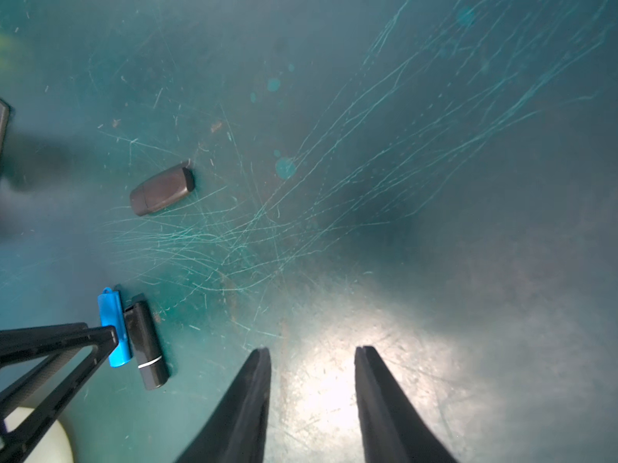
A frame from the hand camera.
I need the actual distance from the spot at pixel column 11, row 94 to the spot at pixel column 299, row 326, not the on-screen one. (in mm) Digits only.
343
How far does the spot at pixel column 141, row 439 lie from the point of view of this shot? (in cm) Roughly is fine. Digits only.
20
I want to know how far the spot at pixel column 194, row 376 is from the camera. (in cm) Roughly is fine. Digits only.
18
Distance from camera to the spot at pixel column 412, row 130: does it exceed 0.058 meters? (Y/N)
Y
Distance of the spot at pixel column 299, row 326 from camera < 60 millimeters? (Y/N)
N
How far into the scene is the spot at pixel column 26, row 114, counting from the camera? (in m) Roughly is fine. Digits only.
0.24
